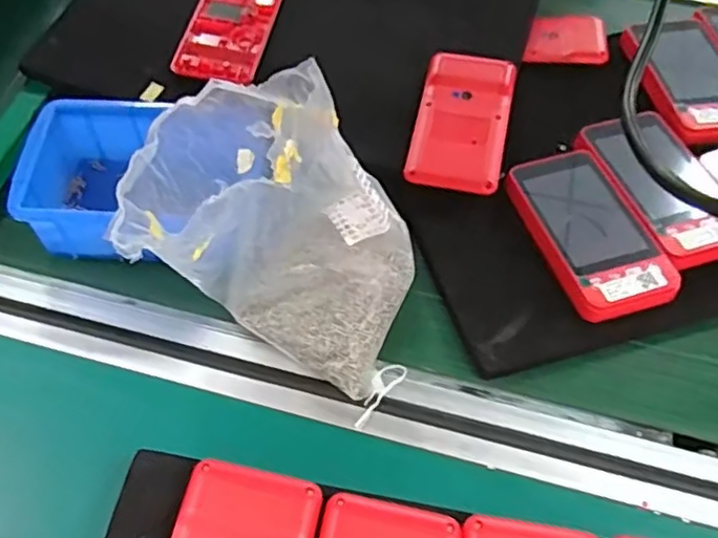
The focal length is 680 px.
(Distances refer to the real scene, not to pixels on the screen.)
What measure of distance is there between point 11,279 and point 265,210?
205 millimetres

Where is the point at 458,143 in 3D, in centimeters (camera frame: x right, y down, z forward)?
(6.8, -8.6, 48.0)

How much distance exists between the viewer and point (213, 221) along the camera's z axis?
342 millimetres

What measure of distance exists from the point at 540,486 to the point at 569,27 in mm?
378

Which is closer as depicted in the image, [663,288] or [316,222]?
[316,222]

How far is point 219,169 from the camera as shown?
1.238 ft

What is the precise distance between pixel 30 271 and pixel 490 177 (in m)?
0.32

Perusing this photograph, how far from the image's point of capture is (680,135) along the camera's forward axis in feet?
1.61

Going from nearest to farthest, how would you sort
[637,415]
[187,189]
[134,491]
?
[134,491]
[187,189]
[637,415]

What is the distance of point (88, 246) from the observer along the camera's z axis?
446 millimetres

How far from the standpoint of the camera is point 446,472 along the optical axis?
37.7 cm

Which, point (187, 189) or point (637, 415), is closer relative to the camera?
point (187, 189)

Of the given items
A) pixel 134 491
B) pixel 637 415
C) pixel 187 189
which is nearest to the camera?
pixel 134 491

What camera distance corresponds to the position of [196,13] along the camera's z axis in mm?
548

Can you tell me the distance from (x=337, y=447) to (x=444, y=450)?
0.200 ft

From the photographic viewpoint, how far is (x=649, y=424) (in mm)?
408

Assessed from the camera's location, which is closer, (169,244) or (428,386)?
(169,244)

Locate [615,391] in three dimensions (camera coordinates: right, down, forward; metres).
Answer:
(0.152, 0.074, 0.410)

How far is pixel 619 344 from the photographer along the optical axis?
1.374 ft

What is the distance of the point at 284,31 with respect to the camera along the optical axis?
55.0cm

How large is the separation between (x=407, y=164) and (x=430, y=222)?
4.4 cm

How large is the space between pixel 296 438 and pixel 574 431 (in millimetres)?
160

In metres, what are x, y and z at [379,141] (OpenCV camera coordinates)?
(0.013, -0.088, 0.479)
